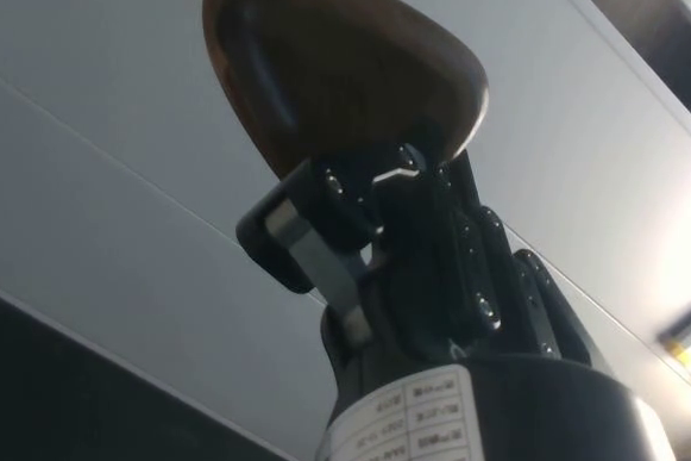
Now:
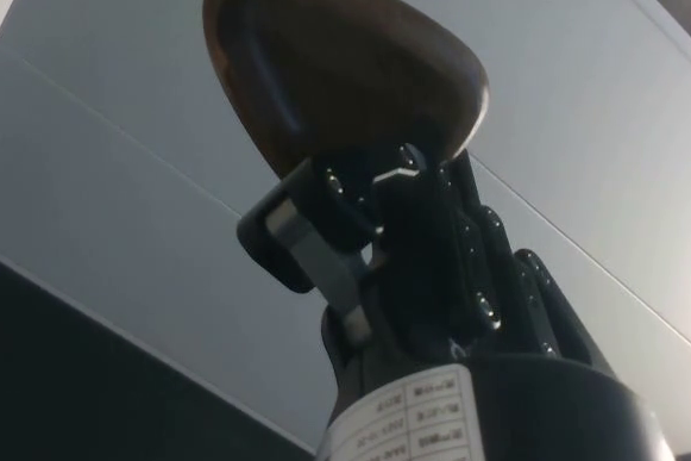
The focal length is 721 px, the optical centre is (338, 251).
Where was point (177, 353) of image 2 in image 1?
[131, 354]
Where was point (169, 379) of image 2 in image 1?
[123, 380]
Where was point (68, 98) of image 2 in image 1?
[16, 97]
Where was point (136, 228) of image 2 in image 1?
[88, 228]
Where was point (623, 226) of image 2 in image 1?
[564, 219]
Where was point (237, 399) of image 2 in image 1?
[192, 398]
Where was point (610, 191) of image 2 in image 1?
[552, 185]
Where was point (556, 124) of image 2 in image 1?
[501, 122]
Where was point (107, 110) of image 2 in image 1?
[58, 109]
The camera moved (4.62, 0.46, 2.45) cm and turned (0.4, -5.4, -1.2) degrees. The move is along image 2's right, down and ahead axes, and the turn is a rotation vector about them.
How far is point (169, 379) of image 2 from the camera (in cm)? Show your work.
In image 1: (123, 380)
Lens distortion: small
Without the rotation = (123, 380) rotated by (-0.4, 5.4, 1.2) degrees = (192, 378)
Shift in x = 192 − 169 = 23 px
Pixels from centre = 192 − 338 = -146 px
Depth = (focal length × move right − pixels from centre × move ahead) ÷ shift = (721 × 4.62 − (-146) × 2.45) ÷ 23 = (3331.02 − (-357.7)) ÷ 23 = 3688.72 ÷ 23 = 160.4 cm
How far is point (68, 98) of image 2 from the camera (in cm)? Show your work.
In image 1: (16, 97)
Lens distortion: small
Without the rotation = (16, 97) rotated by (-0.4, 5.4, 1.2) degrees = (98, 102)
Shift in x = 98 − 68 = 30 px
Pixels from centre = 98 − 338 = -240 px
Depth = (focal length × move right − pixels from centre × move ahead) ÷ shift = (721 × 4.62 − (-240) × 2.45) ÷ 30 = (3331.02 − (-588)) ÷ 30 = 3919.02 ÷ 30 = 130.6 cm
